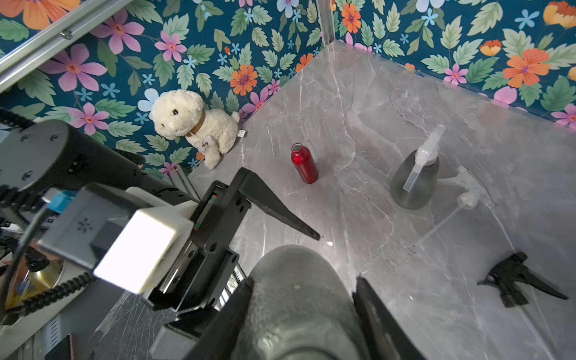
(1) Which side would I find the red bottle on relative to my fingers, left or right? Reply in plain English.
Solution: Right, judging by the image.
(2) How far must I push the gripper forward so the fingertips line up with the red bottle? (Unit: centimeters) Reply in plain English.
Solution: Something like 36.4 centimeters.
